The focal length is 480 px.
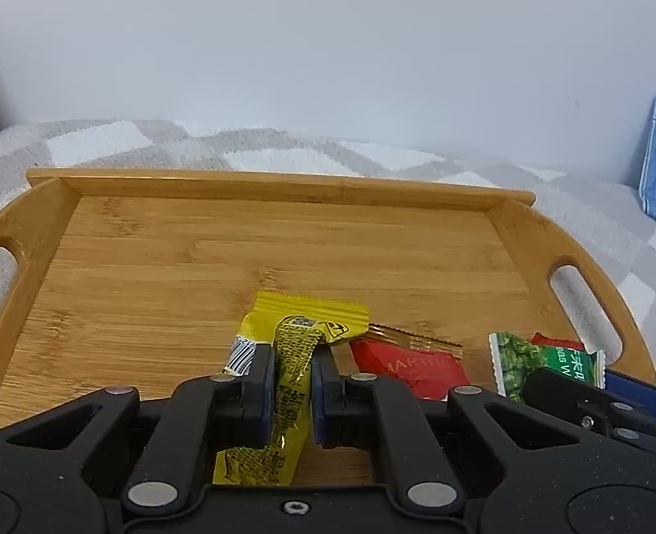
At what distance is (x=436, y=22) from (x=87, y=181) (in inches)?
13.55

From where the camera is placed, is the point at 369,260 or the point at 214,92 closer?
the point at 369,260

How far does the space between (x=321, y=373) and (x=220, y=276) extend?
0.16m

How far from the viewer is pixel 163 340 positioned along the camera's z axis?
22.4 centimetres

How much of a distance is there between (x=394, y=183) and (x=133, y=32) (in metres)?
0.29

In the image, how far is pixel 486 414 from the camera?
0.283ft

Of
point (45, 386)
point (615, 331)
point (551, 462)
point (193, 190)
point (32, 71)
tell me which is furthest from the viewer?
point (32, 71)

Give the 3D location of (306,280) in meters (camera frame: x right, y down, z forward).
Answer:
(-0.012, 0.008, 0.270)

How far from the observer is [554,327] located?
0.869 ft

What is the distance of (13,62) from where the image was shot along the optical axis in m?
0.40

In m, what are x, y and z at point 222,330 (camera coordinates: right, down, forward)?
(-0.053, 0.032, 0.234)

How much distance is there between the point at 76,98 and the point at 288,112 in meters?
0.23

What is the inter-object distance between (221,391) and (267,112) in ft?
1.35

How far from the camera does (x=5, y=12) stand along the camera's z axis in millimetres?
356

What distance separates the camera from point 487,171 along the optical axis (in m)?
0.46

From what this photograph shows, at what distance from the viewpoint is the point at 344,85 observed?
1.488ft

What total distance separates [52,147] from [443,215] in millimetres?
348

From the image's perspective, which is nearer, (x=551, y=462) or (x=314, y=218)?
(x=551, y=462)

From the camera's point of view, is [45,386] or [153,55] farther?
[153,55]

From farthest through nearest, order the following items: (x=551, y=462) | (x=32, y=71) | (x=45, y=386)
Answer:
1. (x=32, y=71)
2. (x=45, y=386)
3. (x=551, y=462)

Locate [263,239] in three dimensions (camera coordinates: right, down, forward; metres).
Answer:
(-0.039, -0.017, 0.291)

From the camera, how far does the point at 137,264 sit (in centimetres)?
25.9

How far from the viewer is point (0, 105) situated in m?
0.43
